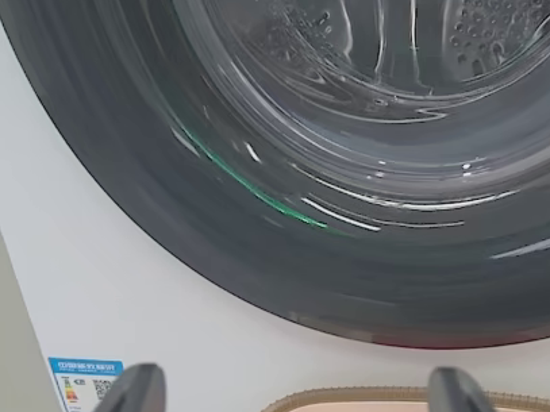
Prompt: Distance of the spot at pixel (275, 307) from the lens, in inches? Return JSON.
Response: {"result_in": 18.4}

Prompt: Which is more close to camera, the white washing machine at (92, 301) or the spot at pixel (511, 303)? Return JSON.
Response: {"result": "spot at pixel (511, 303)"}

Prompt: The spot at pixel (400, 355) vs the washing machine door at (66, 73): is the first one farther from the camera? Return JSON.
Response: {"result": true}

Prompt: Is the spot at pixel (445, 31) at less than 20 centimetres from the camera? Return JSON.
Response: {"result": false}

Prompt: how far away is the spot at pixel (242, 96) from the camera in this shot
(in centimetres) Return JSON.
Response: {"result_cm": 45.9}

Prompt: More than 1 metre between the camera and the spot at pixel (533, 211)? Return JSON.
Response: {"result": false}

